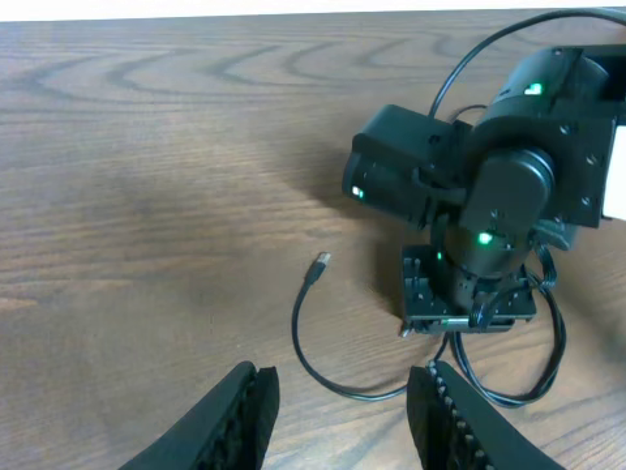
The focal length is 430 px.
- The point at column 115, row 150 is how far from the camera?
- 45.1 cm
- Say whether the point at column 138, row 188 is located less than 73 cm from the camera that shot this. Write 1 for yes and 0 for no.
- 1
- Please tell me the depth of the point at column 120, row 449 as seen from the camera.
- 33.0 cm
